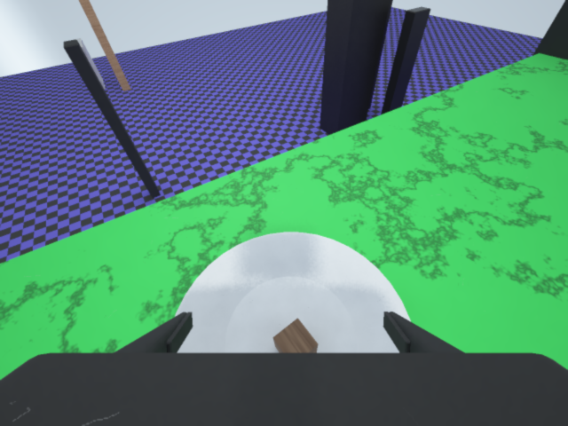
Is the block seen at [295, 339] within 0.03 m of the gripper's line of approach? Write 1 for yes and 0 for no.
0
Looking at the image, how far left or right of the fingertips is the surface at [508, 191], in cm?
31.6 cm right
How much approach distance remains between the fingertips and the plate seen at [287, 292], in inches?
About 5.9 in
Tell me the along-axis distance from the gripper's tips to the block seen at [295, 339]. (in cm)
About 8.9 cm
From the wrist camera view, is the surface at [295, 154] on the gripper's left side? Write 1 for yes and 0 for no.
0
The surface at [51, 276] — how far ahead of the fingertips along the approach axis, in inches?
About 7.0 in
